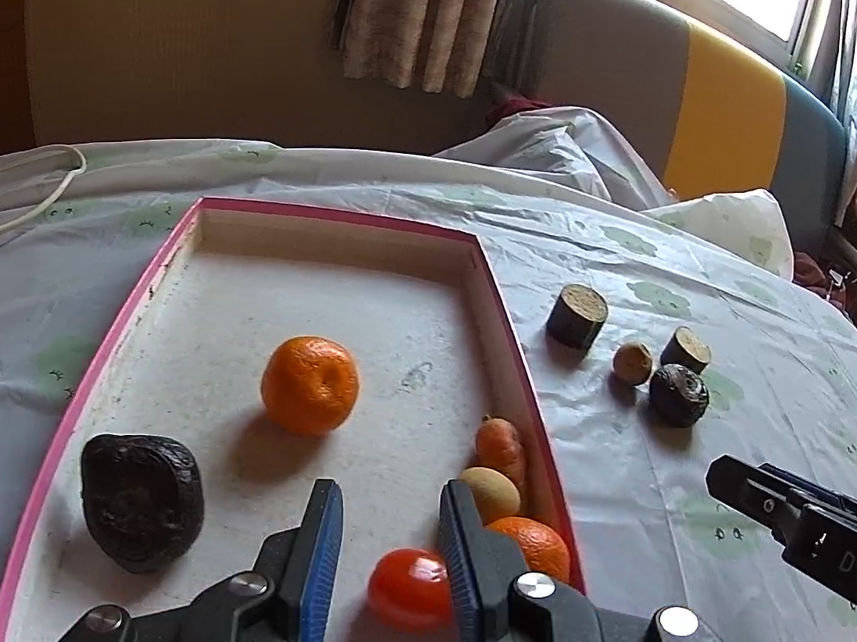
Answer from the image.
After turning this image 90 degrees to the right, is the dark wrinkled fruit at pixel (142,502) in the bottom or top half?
Top
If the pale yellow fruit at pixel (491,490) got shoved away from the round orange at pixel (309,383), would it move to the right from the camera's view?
Yes
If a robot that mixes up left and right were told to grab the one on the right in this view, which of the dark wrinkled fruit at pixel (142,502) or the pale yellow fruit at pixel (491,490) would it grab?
The dark wrinkled fruit
